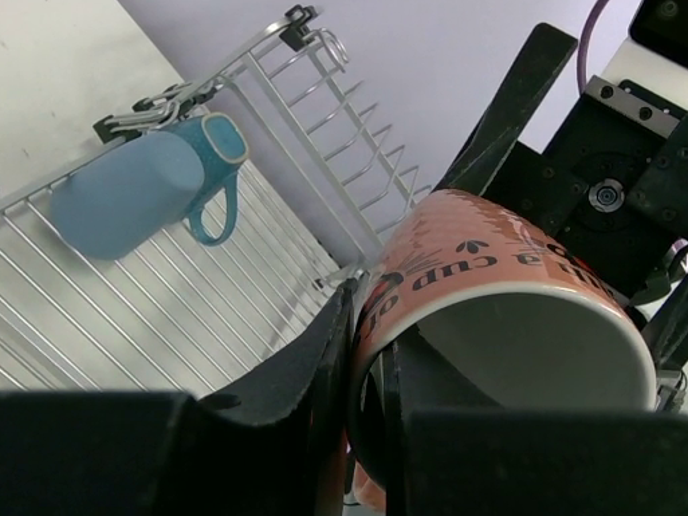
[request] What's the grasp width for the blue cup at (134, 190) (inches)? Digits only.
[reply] 2.7
